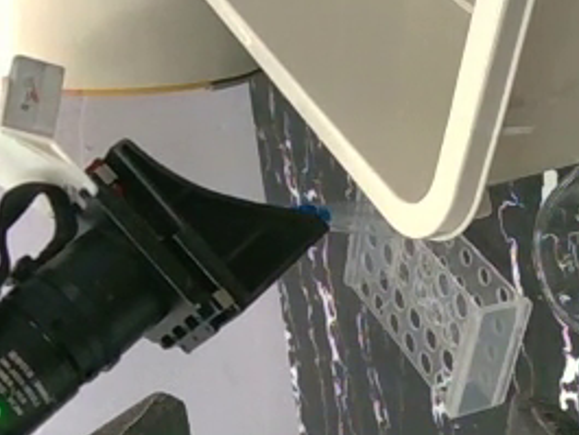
Operator: Which is nearer to the camera, would you say: pixel [324, 425] or pixel [7, 346]? Return JSON.
Robot: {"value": "pixel [7, 346]"}
Operator: please estimate depth for pixel [381, 355]
Give it in inches. Return JSON.
Robot: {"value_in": 26}
Operator: How much distance separates the camera from pixel [466, 311], in inches? Return JSON.
Robot: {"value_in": 20}
Operator: Pixel [538, 112] and pixel [3, 119]: which is further from the camera? Return JSON.
Robot: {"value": "pixel [3, 119]"}
Operator: What's the camera's distance to pixel [103, 291], in inches? Return JSON.
Robot: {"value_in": 17}
Operator: Let me check the distance from pixel [7, 346] to pixel [538, 112]. Give it in inches. Return JSON.
Robot: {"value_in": 10}
